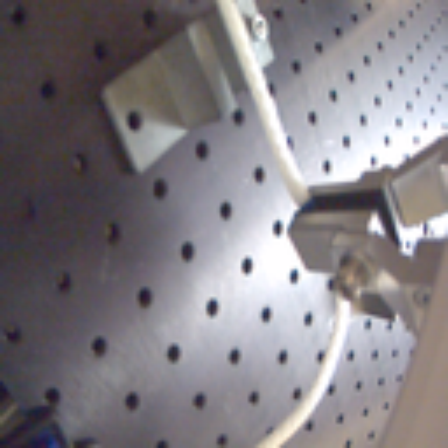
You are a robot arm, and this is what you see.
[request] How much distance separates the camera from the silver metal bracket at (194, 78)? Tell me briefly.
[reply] About 13.4 centimeters from the camera.
